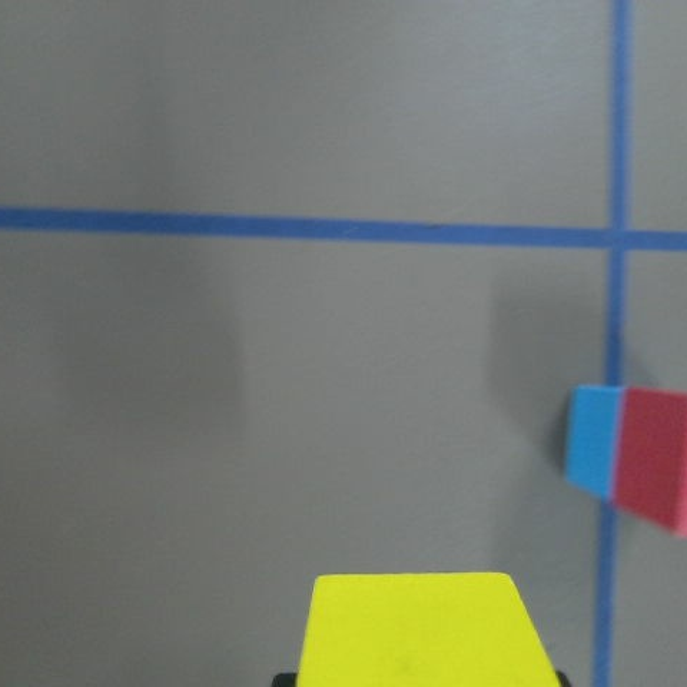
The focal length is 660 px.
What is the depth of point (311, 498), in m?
0.322
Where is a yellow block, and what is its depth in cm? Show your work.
Position in the image: (440, 629)
Endpoints: (307, 629), (534, 629)
Span in the image = 534 − 307 = 227 px
Real span ≈ 4.9 cm
Depth = focal length × real span / span in the image = 660 × 4.9 / 227 = 14.2 cm
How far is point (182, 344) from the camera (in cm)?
31.3
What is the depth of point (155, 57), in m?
0.309
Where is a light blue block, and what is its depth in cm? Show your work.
Position in the image: (596, 407)
Endpoints: (587, 490), (598, 387)
Span in the image = √((598 − 587)² + (490 − 387)²) = 104 px
Real span ≈ 4.9 cm
Depth = focal length × real span / span in the image = 660 × 4.9 / 104 = 31.1 cm
